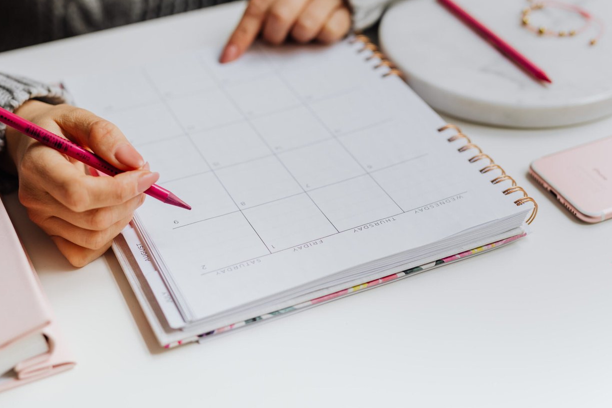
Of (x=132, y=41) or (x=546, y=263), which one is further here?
(x=132, y=41)

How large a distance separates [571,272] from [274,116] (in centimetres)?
29

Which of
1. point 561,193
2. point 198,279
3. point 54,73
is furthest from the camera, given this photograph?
point 54,73

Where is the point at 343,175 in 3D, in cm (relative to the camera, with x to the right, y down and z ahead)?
(3, -2, 54)

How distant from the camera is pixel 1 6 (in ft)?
2.96

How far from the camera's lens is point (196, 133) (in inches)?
22.7

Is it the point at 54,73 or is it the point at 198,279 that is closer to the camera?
the point at 198,279

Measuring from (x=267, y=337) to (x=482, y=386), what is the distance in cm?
15

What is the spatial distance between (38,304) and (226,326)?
5.0 inches

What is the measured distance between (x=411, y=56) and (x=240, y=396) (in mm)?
409

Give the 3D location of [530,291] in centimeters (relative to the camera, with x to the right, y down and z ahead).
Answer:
(17, 7, 48)

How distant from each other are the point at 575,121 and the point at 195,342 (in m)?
0.42

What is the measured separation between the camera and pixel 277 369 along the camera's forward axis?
0.43 m

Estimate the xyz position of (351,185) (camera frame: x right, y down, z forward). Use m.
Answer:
(0.04, -0.02, 0.53)

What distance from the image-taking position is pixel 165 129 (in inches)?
22.8

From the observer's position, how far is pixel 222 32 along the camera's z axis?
742 mm

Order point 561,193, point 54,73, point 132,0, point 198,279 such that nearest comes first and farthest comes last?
1. point 198,279
2. point 561,193
3. point 54,73
4. point 132,0

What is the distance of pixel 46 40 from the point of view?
91 centimetres

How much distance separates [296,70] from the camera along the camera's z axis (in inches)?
26.4

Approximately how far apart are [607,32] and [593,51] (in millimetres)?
43

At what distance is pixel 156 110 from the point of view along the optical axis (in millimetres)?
602

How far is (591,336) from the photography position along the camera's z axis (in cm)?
46

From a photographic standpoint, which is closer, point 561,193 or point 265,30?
point 561,193
